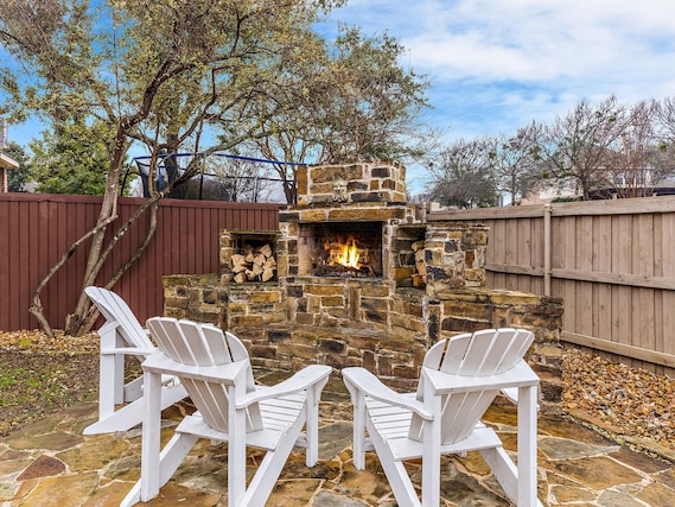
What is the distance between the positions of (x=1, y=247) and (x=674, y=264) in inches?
297

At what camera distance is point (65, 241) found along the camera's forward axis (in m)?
5.72

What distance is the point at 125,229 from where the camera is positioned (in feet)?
18.8

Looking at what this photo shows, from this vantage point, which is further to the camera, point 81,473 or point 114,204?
point 114,204

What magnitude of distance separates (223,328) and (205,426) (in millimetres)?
2382

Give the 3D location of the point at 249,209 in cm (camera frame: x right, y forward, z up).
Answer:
(-149, 718, 74)

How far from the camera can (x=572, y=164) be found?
528 inches

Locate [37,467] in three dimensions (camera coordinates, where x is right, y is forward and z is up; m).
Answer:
(-1.76, 2.44, -1.25)

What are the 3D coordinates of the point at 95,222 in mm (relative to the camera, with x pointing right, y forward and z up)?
(-3370, 5831, 429)

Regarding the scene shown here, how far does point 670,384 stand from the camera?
3.80m

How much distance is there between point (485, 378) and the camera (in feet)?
6.53

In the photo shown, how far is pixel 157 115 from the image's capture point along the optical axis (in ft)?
18.7

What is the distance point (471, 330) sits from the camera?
3.60 meters

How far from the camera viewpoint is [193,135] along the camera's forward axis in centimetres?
711

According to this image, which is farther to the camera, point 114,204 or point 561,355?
point 114,204

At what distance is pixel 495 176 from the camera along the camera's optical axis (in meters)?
17.4

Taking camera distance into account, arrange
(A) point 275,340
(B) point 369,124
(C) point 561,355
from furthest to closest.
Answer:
1. (B) point 369,124
2. (A) point 275,340
3. (C) point 561,355

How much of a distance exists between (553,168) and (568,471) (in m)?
14.1

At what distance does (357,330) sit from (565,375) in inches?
79.4

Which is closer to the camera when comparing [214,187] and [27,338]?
[27,338]

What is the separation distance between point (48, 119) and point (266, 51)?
3.04 metres

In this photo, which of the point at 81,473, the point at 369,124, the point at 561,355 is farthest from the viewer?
the point at 369,124

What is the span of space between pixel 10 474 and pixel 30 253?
13.5 ft
